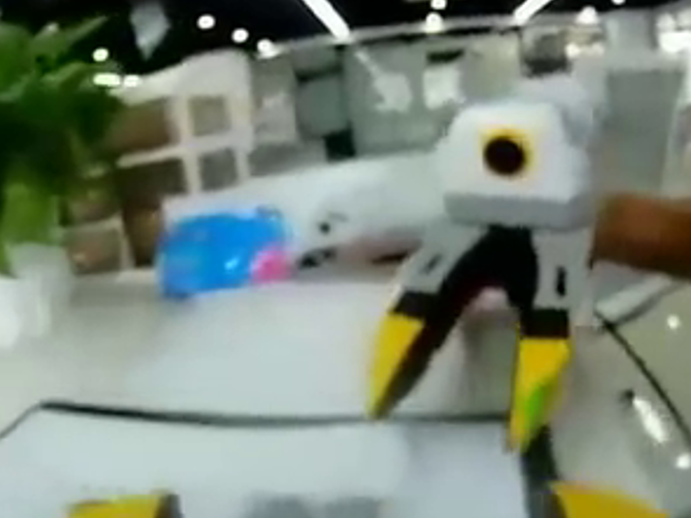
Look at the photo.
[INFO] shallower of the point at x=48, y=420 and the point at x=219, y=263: The point at x=48, y=420
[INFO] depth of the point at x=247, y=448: 23.1 centimetres
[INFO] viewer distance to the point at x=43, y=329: 44.4 centimetres
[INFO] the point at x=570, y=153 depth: 24.1 centimetres
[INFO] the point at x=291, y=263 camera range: 46.8 centimetres
